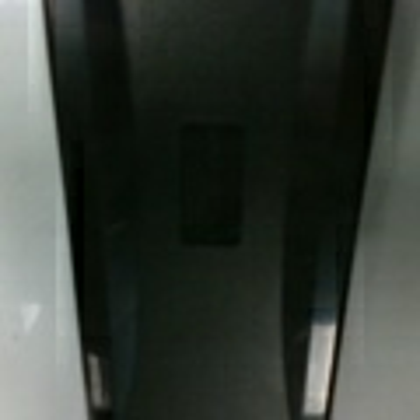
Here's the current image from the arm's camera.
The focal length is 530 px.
From the lens, the small dark rectangle at (211, 155) is about 3.2 inches away.
At full length, the small dark rectangle at (211, 155) measures close to 0.8 inches.
